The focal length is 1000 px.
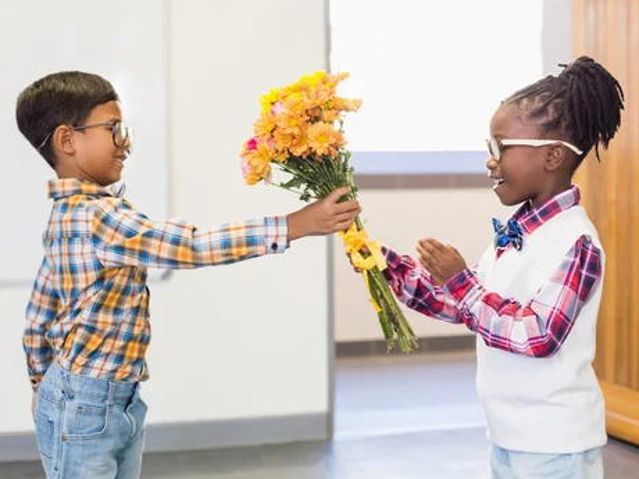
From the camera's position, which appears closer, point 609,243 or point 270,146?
point 270,146

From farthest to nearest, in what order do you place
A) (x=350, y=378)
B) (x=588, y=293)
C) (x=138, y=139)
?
(x=350, y=378), (x=138, y=139), (x=588, y=293)

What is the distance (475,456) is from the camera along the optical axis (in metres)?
3.82

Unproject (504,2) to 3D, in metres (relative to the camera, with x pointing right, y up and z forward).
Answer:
(1.15, 1.47, 6.22)

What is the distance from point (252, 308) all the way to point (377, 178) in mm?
2031

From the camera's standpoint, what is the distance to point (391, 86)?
6056 millimetres

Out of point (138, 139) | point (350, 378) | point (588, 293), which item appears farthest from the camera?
point (350, 378)

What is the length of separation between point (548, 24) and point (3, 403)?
9.77 feet

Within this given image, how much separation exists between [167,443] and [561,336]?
8.61 ft

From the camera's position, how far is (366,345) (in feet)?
19.8

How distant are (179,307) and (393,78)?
260 cm

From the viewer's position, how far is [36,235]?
386 centimetres

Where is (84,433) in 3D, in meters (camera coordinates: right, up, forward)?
(-0.45, -0.37, 1.91)

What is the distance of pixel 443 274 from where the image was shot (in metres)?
1.78

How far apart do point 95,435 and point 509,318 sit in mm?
817

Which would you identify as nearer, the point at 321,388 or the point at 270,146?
the point at 270,146

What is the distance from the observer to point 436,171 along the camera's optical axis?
19.7ft

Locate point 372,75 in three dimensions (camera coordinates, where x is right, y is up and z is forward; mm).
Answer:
(322, 985, 6031)

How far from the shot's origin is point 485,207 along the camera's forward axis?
19.9 feet

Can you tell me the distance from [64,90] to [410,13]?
4.31 m

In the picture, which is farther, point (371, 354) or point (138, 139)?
point (371, 354)

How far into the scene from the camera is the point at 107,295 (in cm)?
194

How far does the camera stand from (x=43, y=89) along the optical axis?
204 centimetres
